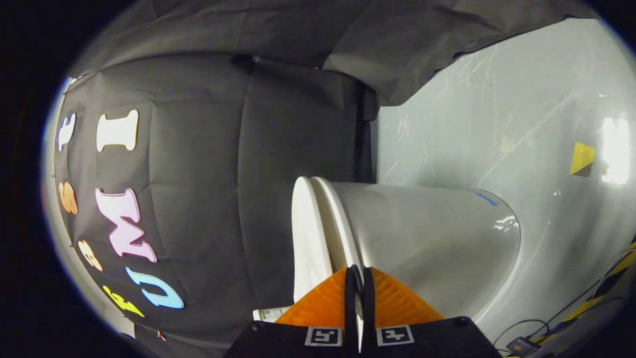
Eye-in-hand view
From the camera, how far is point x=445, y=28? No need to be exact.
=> 349 mm
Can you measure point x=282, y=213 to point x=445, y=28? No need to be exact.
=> 827 mm
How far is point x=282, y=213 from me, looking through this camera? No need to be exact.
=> 748 mm
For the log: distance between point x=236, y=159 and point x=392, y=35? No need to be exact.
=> 639 mm
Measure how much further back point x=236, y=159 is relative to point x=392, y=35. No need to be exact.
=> 207 mm
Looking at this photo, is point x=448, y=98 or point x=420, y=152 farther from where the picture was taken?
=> point x=420, y=152
